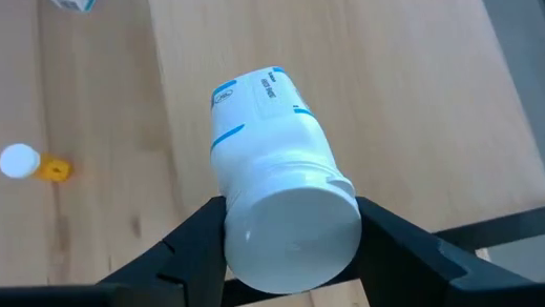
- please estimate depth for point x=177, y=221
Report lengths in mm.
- It's about 314 millimetres away.
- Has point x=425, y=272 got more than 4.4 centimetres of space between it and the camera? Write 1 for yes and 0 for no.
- 1
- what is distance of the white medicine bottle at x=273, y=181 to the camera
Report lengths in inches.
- 3 inches.
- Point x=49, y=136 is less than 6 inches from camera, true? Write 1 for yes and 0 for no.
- 0
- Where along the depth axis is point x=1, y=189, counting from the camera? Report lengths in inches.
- Its depth is about 12 inches.
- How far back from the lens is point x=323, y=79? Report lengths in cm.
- Point x=323, y=79 sits about 19 centimetres away.
